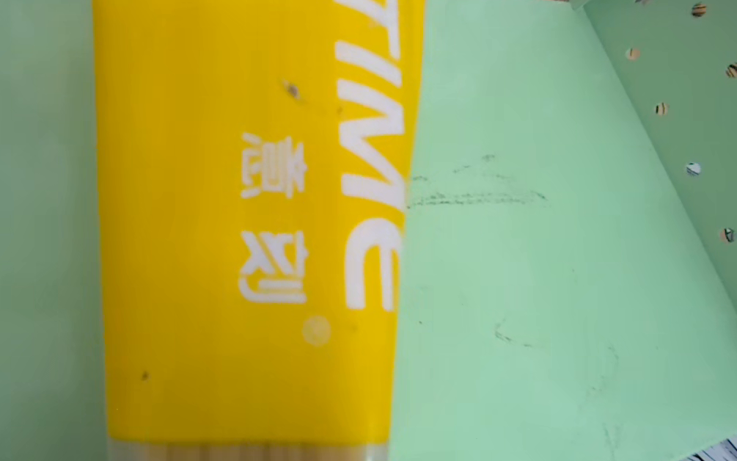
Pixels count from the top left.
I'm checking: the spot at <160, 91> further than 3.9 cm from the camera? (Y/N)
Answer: Y
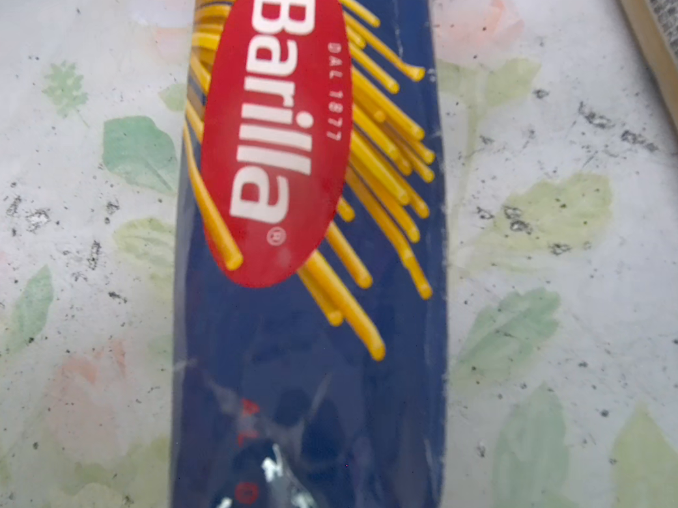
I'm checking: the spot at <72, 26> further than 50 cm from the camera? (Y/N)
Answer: N
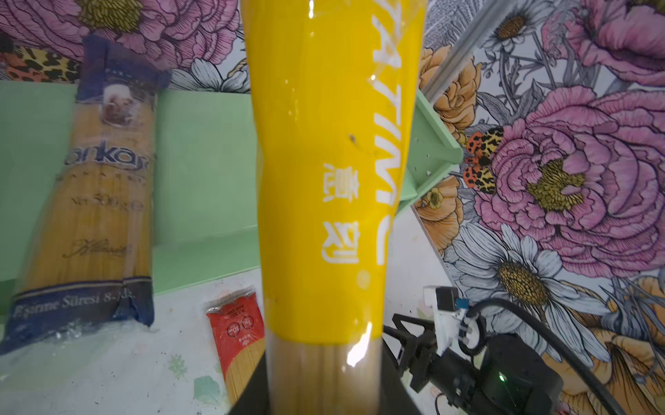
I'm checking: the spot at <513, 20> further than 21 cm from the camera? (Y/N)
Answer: Y
